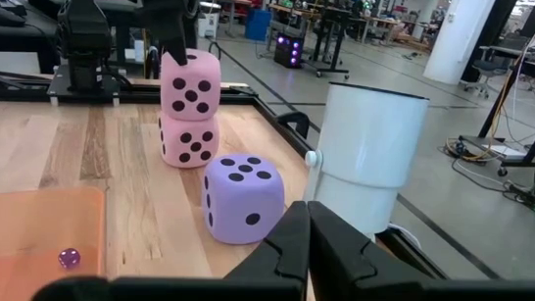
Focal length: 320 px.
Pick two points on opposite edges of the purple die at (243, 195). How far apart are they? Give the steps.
Actual size ~ 10.4 cm
Edge pixels: (243, 155), (243, 243)
Apparent size = 243 - 155 = 88 px
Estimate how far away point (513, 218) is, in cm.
216.1
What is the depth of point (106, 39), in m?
0.603
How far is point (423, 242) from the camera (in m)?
1.774
